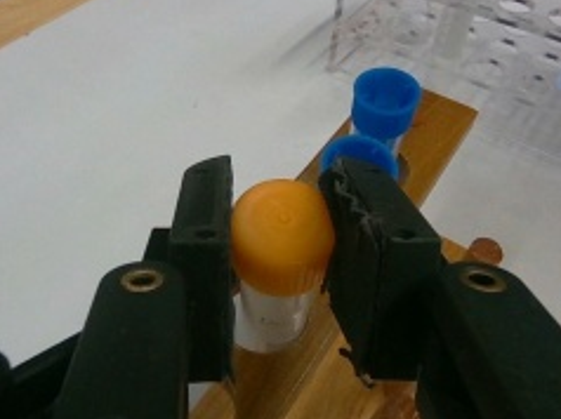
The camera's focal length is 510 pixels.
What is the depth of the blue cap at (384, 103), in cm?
12.4
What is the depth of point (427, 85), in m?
0.295
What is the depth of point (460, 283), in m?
0.068
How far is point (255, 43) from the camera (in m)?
0.351
